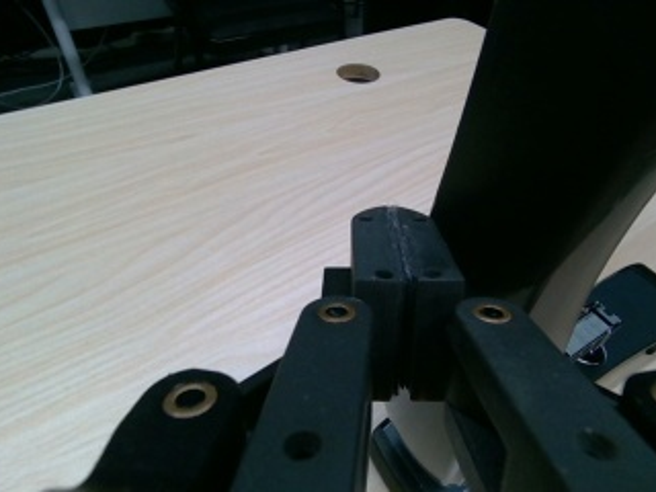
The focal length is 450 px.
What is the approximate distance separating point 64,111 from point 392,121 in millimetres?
307

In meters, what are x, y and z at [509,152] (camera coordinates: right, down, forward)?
(0.037, -0.019, 0.087)

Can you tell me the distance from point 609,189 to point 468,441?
5.0 centimetres

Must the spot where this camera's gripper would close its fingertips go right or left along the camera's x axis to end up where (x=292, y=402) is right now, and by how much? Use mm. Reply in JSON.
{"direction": "left", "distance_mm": 22}

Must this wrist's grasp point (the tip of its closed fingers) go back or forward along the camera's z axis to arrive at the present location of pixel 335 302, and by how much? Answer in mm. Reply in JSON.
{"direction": "back", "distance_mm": 33}

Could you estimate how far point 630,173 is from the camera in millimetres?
73

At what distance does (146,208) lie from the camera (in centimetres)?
33.9

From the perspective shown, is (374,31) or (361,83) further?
(374,31)

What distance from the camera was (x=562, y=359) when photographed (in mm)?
62

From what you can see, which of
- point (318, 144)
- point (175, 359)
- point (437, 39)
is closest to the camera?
point (175, 359)

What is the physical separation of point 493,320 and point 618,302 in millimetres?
250

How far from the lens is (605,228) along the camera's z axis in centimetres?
8.5

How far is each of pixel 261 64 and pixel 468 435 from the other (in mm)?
507

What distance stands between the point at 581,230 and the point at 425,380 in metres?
0.042

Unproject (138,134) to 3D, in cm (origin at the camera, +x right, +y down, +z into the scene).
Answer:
(-16.7, -9.9, 40.6)

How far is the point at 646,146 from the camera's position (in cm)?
7.0

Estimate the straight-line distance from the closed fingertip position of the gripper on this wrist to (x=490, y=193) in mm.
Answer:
32

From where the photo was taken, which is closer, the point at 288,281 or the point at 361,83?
the point at 288,281

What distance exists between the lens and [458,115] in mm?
448

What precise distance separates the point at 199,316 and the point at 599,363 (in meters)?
0.233

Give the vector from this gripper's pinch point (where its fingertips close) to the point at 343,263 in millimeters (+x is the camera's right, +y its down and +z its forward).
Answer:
(-6, 4, 195)

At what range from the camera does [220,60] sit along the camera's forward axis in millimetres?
1153

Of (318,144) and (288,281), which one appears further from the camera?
(318,144)

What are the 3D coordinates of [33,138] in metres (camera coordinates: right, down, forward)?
(-0.249, -0.092, 0.394)

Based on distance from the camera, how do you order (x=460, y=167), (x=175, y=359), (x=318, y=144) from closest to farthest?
(x=460, y=167), (x=175, y=359), (x=318, y=144)

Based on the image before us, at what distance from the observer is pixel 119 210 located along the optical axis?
33.7 centimetres

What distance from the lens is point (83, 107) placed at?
0.432 metres
